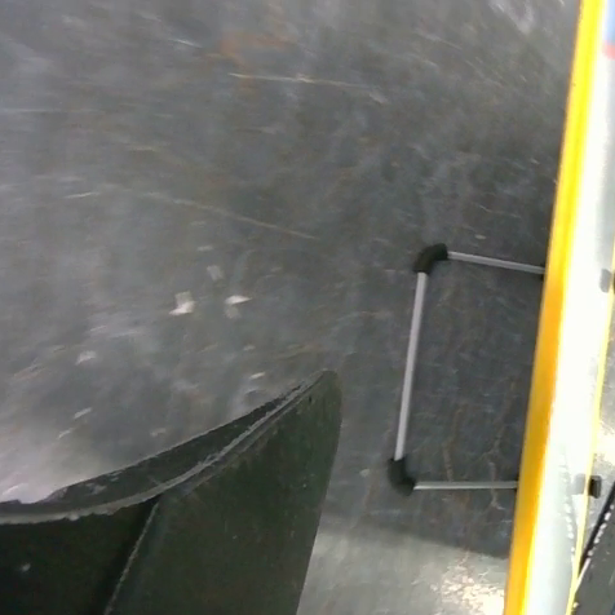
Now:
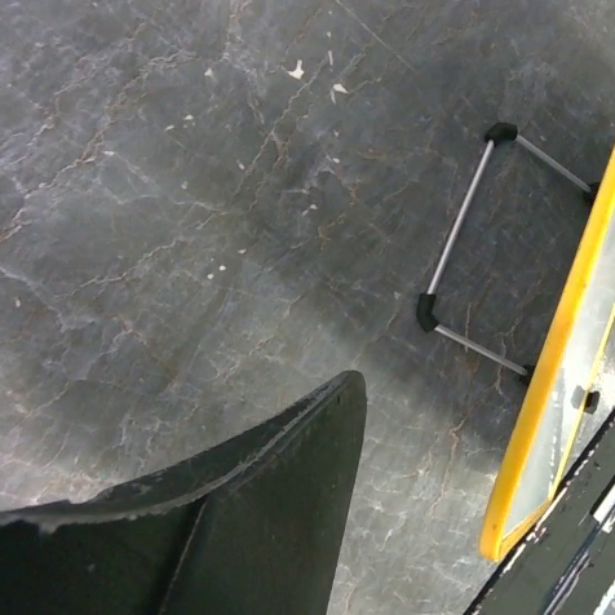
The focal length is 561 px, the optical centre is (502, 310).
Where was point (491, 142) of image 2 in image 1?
[422, 274]
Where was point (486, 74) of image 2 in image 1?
[397, 199]
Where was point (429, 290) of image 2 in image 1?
[397, 452]
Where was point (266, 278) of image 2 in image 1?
hidden
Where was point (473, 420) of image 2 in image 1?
[478, 545]
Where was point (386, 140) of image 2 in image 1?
[306, 326]
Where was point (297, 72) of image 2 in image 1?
[184, 307]
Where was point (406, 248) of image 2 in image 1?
[361, 423]
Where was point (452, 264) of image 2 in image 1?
[415, 415]
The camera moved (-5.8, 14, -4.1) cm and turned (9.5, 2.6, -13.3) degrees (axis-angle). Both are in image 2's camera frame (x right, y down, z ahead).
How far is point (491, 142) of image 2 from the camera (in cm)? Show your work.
Match in image 1: (422, 274)
Lens distortion: small
With the camera's turn undone = (422, 274) rotated by (-9.5, -2.6, 13.3) degrees = (396, 346)
Parallax in y = 346 − 142 = 204 px
Pixels from centre = 346 − 310 = 36 px
Depth = (focal length × move down − pixels from centre × move ahead) / parallax = (561 × 14 − 36 × (-4.1)) / 204 = (7854 − (-147.6)) / 204 = 8001.6 / 204 = 39.2 cm
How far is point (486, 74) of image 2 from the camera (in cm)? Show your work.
Match in image 1: (397, 199)
Lens distortion: small
With the camera's turn undone = (397, 199) rotated by (-9.5, -2.6, 13.3) degrees = (391, 268)
Parallax in y = 268 − 74 = 194 px
Pixels from centre = 268 − 310 = -42 px
Depth = (focal length × move down − pixels from centre × move ahead) / parallax = (561 × 14 − (-42) × (-4.1)) / 194 = (7854 − 172.2) / 194 = 7681.8 / 194 = 39.6 cm
